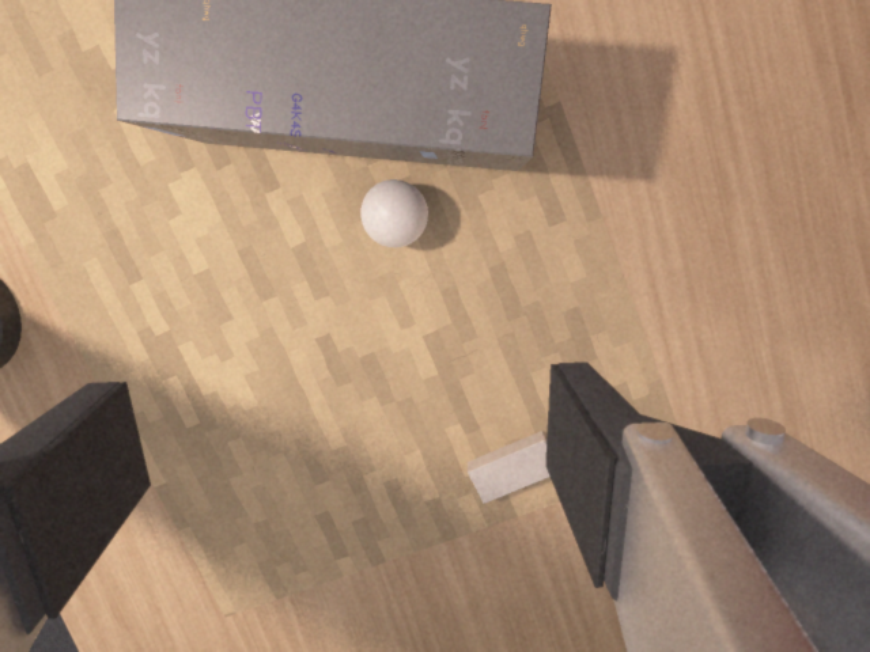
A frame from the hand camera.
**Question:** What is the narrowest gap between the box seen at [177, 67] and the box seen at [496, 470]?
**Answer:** About 7.2 inches.

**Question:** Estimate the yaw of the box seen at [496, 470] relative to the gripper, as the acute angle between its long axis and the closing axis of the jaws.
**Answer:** About 24°.

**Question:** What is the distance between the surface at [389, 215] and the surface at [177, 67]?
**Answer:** About 5.2 inches.

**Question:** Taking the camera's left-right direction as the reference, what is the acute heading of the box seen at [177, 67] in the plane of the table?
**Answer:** About 5°.

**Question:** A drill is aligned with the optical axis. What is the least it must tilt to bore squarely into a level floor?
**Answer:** About 12°.

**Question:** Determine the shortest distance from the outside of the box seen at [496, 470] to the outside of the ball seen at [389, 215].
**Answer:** About 6.3 inches.

